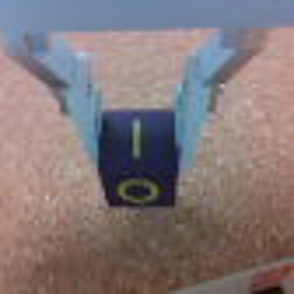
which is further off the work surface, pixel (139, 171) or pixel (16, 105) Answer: Pixel (139, 171)
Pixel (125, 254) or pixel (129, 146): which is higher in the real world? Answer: Pixel (129, 146)
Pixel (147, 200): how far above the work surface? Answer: Roughly 1.0 in
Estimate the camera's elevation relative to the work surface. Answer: Roughly 8.0 in
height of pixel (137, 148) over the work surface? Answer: Roughly 2.6 in
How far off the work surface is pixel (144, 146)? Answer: Roughly 2.6 in
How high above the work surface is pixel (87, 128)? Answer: Roughly 3.3 in
